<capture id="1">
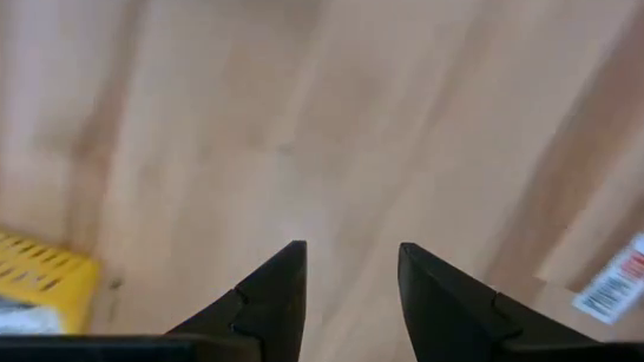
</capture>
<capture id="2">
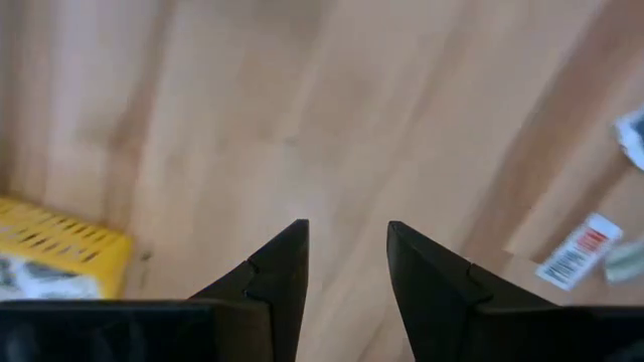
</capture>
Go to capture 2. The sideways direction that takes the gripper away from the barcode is left.
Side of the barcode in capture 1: right.
